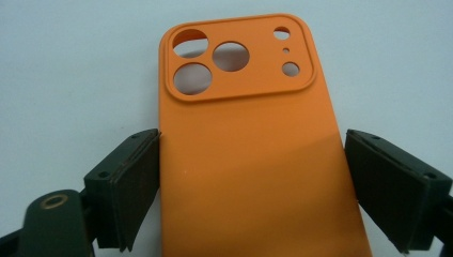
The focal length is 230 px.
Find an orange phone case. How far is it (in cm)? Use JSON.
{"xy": [259, 195], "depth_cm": 8.0}
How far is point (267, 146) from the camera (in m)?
0.084
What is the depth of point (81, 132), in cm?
11.9
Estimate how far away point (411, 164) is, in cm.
6.4
